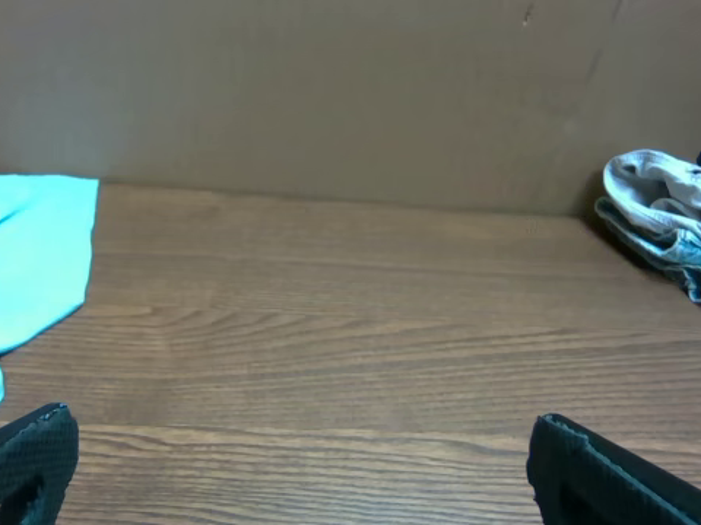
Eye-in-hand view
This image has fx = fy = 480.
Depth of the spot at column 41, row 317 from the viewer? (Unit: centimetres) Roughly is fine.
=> I'd estimate 35 centimetres.
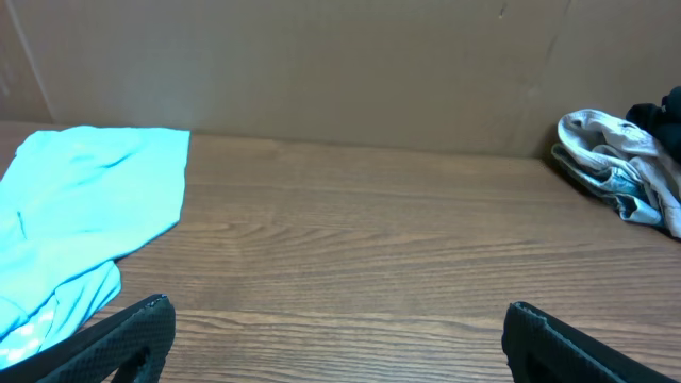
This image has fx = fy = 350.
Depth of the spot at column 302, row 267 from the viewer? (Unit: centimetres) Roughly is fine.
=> I'd estimate 35 centimetres.
